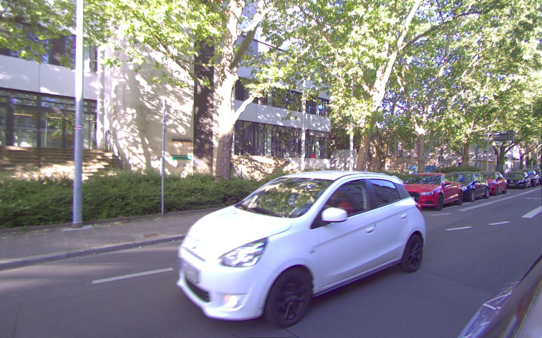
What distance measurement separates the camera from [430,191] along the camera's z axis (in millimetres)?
10579

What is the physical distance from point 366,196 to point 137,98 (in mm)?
14544

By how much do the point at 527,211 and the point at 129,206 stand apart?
13.3 meters

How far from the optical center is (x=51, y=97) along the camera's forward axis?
2034 cm

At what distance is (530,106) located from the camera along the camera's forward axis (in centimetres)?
2762

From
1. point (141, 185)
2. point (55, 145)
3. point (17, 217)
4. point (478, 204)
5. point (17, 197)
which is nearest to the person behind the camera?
point (17, 217)

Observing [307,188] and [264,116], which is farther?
[264,116]

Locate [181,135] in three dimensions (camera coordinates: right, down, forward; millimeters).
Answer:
(-5080, -1724, 16668)

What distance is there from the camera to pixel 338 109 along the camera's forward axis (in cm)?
1549

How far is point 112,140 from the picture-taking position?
548 inches

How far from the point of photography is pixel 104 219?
707 cm

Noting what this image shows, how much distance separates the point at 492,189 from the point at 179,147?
17.8 m

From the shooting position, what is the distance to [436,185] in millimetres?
10829

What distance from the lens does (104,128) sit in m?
15.0

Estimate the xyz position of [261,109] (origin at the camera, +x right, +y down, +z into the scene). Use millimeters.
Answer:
(-547, -5096, 26596)

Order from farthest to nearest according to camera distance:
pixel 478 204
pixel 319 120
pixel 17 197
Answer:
pixel 319 120
pixel 478 204
pixel 17 197

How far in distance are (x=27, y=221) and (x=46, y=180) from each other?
1.78 metres

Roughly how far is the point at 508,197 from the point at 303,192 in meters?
16.9

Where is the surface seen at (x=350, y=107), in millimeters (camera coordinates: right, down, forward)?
(4085, -2774, 13736)

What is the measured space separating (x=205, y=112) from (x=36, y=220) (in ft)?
40.2

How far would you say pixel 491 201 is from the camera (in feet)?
43.0

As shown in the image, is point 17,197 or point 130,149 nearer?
point 17,197

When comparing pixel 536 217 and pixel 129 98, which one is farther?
pixel 129 98
